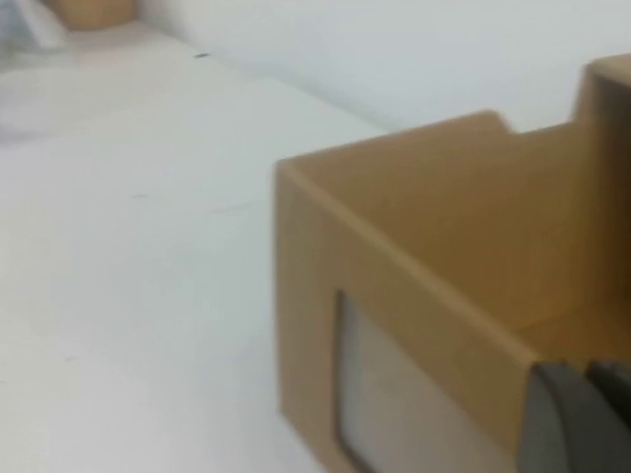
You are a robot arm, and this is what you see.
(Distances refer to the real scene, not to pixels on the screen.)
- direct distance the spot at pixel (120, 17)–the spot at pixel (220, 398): 39.6 inches
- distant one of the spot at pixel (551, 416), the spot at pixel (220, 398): The spot at pixel (220, 398)
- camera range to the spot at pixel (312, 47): 40.9 inches
